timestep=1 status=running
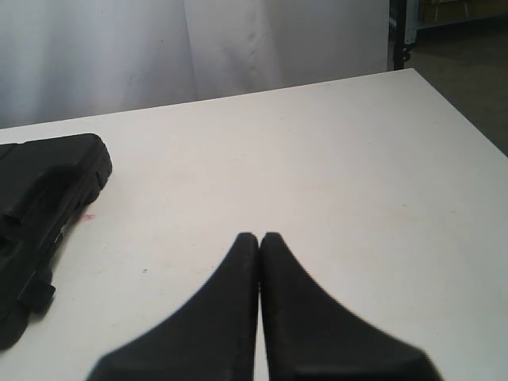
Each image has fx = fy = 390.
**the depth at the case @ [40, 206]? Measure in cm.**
41.9

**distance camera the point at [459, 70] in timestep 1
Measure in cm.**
226.1

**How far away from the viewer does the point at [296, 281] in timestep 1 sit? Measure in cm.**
8.6

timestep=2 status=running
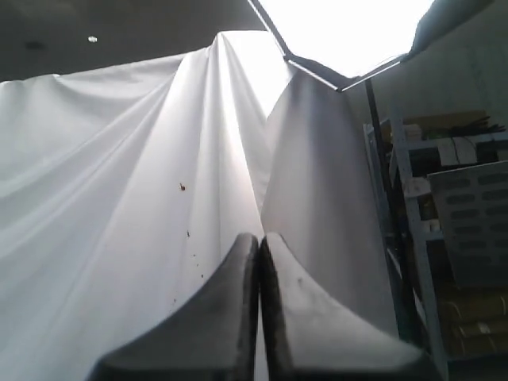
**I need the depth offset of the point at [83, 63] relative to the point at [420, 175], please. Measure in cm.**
132.8

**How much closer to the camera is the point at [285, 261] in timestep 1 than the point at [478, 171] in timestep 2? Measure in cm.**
79.7

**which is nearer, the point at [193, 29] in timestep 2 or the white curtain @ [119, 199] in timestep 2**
white curtain @ [119, 199] in timestep 2

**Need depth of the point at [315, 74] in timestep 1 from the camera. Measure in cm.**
81.6

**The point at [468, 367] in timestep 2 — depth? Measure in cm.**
268.4

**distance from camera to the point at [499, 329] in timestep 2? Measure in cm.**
258.4

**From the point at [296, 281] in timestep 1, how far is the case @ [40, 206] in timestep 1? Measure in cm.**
40.7

